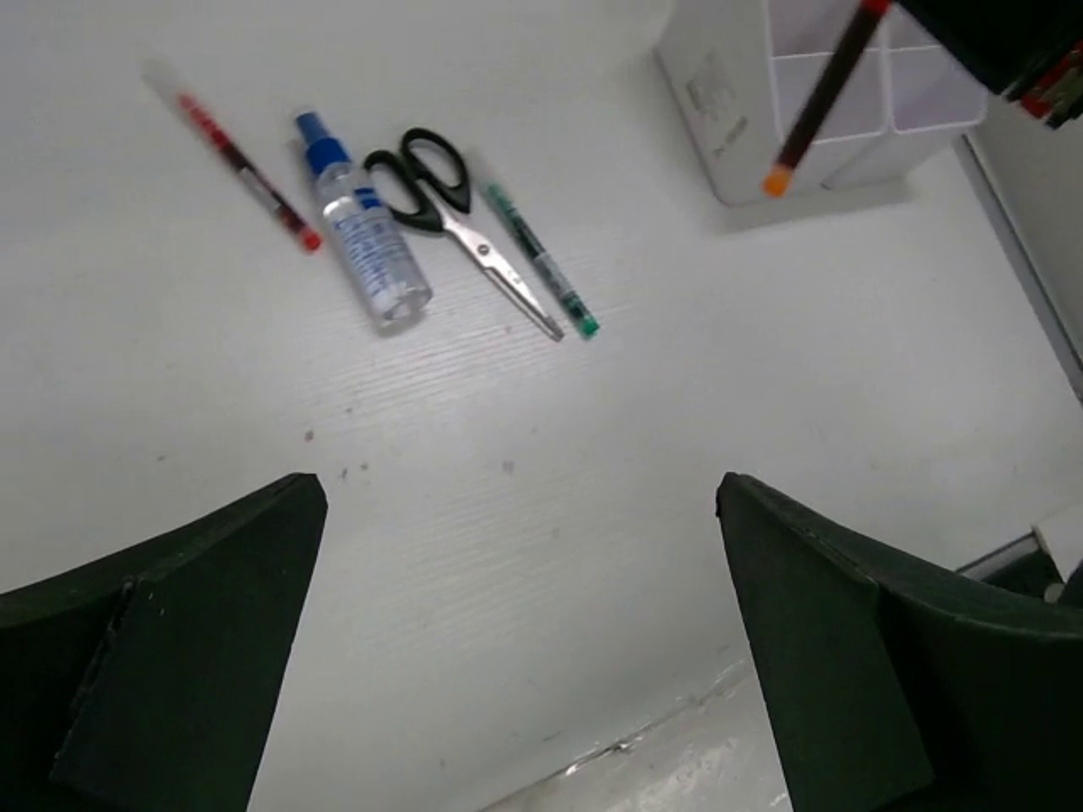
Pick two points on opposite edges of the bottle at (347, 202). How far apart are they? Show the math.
True span ≈ 13.1 cm
Opposite edges: (301, 116), (411, 320)
Span in the image = √((411 - 301)² + (320 - 116)²) = 232 px
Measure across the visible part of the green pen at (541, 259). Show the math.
True span ≈ 13.6 cm
Opposite edges: (471, 158), (592, 333)
Span in the image = √((592 - 471)² + (333 - 158)²) = 213 px
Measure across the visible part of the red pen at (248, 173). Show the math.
True span ≈ 14.6 cm
Opposite edges: (147, 62), (317, 248)
Span in the image = √((317 - 147)² + (248 - 62)²) = 252 px
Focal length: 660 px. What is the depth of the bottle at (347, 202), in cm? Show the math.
Depth = focal length · true span / span in the image = 660 · 13.1 / 232 = 37.3 cm
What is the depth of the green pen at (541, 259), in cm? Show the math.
Depth = focal length · true span / span in the image = 660 · 13.6 / 213 = 42.1 cm
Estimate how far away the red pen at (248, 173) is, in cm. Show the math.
Depth = focal length · true span / span in the image = 660 · 14.6 / 252 = 38.2 cm
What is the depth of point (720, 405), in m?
0.43
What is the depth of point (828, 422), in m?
0.45
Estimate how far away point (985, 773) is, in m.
0.07
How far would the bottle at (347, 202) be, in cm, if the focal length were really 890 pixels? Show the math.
Depth = focal length · true span / span in the image = 890 · 13.1 / 232 = 50.3 cm
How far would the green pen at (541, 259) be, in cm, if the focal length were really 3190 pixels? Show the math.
Depth = focal length · true span / span in the image = 3190 · 13.6 / 213 = 203.7 cm
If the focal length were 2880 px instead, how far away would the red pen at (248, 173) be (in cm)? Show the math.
Depth = focal length · true span / span in the image = 2880 · 14.6 / 252 = 166.9 cm
